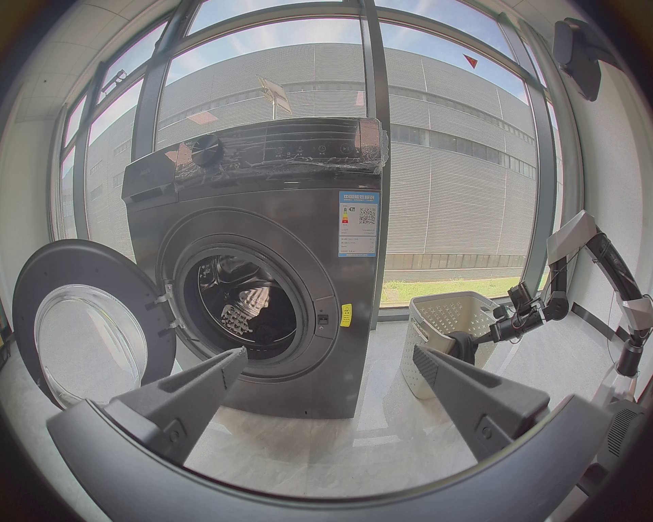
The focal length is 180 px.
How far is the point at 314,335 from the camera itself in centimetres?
36.9

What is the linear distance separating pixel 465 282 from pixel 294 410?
49.29 inches

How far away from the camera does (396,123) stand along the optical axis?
0.72m

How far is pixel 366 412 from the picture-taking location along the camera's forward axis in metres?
0.52

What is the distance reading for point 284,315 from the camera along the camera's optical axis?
0.57 m

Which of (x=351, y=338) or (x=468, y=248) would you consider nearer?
(x=351, y=338)

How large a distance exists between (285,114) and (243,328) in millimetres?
1015

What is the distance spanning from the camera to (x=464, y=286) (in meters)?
1.03

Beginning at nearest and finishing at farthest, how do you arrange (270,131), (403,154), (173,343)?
1. (270,131)
2. (173,343)
3. (403,154)

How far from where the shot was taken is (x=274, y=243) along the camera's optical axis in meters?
0.31

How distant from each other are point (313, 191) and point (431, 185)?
86.8 centimetres

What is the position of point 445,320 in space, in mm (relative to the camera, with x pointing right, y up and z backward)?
(547, -275, -693)

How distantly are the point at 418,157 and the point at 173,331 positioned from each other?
4.026 feet

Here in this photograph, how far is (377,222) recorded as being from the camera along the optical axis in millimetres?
288

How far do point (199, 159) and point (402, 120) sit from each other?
95.0 centimetres

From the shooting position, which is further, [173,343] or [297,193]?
[173,343]

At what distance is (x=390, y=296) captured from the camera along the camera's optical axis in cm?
103.8

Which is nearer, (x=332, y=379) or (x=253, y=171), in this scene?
(x=253, y=171)

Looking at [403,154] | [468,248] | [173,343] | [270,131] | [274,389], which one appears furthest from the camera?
[468,248]

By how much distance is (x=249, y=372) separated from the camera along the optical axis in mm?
414

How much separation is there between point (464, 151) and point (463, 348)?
3.419 feet

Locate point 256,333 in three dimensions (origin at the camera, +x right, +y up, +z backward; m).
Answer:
(-0.201, -0.213, -0.469)

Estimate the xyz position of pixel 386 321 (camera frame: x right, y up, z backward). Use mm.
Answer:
(387, -388, -1055)
